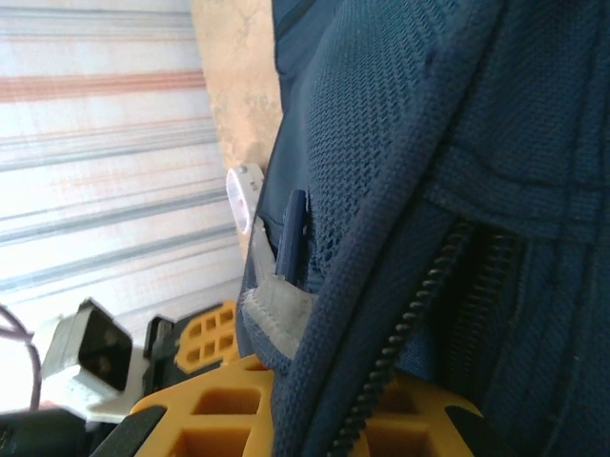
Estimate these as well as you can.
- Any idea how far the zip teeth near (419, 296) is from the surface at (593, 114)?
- 43 millimeters.
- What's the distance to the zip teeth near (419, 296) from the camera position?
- 53 millimeters.
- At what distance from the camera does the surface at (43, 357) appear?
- 207 millimeters.
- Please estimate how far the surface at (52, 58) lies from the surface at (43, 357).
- 575 millimeters.
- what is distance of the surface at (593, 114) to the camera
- 61 millimeters.
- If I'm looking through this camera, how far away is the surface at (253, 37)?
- 477 millimeters.
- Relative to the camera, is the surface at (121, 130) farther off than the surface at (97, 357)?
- Yes.
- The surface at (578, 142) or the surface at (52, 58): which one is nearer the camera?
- The surface at (578, 142).
